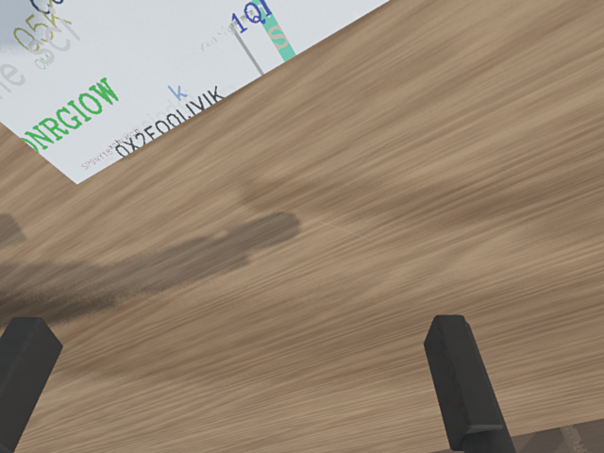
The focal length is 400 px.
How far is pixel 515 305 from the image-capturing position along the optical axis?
0.210 meters

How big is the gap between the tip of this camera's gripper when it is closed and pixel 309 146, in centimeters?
6.7

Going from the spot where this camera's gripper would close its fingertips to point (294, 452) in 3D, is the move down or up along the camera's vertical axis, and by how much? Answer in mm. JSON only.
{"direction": "down", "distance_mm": 179}

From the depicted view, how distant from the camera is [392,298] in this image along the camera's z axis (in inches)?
8.05

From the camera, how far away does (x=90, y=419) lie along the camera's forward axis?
307 millimetres

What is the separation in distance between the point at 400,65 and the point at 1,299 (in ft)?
0.702

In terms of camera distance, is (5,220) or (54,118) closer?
(54,118)

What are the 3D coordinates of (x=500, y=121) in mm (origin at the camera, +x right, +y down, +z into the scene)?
(67, -35, 135)

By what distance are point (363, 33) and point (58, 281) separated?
0.571 ft

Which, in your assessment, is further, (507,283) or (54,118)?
(507,283)

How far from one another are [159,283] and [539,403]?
0.941ft

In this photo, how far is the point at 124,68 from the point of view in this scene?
0.106 metres

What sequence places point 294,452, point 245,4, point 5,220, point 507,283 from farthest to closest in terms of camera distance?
1. point 294,452
2. point 507,283
3. point 5,220
4. point 245,4

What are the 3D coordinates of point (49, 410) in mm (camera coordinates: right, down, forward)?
(-185, 135, 294)

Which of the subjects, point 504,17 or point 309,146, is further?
point 309,146

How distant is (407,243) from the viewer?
176 mm

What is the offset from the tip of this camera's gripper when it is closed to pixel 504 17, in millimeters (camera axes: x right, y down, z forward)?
(73, -87, 3)

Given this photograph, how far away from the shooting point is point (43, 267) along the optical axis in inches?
7.23

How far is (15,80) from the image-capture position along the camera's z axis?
0.108 metres

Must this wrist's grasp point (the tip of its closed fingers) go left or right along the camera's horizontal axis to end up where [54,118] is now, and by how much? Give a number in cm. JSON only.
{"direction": "left", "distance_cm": 5.5}

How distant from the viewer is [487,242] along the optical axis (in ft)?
0.579

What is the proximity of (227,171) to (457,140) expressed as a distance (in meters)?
0.082

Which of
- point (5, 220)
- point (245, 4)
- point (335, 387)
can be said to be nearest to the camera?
point (245, 4)

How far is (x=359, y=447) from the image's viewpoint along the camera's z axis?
14.23 inches

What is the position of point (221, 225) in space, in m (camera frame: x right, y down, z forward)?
(-0.034, -0.001, 0.167)

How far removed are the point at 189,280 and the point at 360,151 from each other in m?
0.104

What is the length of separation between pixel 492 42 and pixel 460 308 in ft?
0.451
